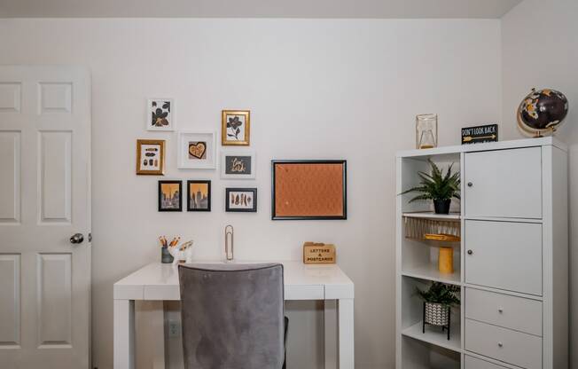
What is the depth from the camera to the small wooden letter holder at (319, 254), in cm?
216.6
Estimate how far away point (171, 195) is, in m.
2.248
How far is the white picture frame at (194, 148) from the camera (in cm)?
225.8
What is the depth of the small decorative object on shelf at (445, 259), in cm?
199.5
